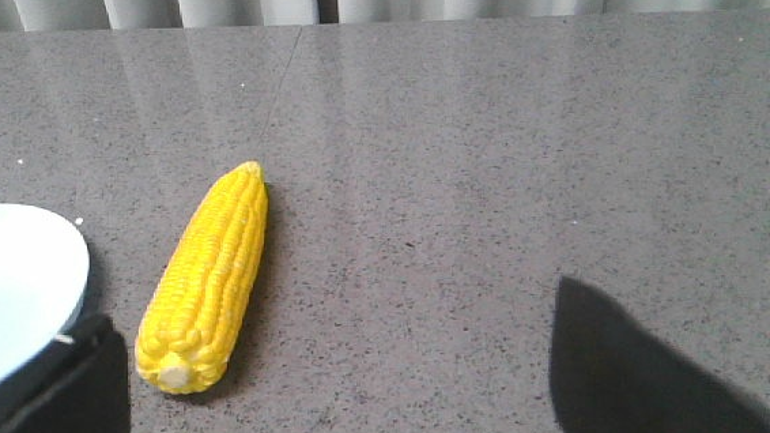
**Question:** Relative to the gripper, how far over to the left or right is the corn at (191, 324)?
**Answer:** Roughly 2.8 in left for the corn at (191, 324).

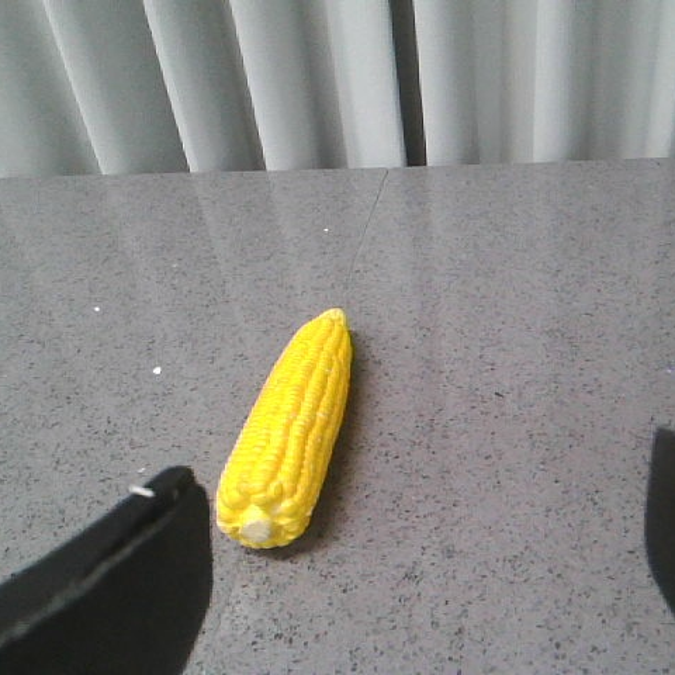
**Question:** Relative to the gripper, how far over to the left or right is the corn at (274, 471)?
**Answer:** Roughly 2.8 in left for the corn at (274, 471).

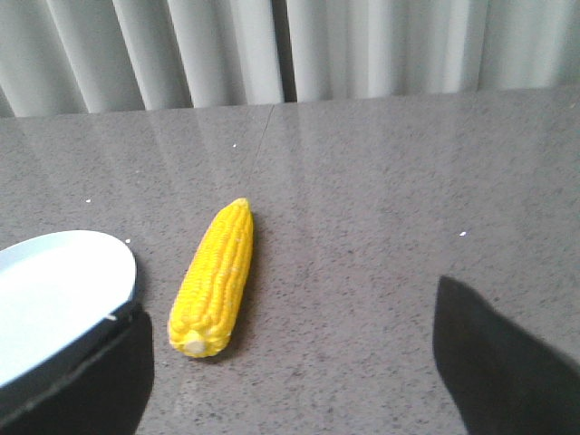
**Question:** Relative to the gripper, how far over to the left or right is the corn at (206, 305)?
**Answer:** Roughly 2.5 in left for the corn at (206, 305).

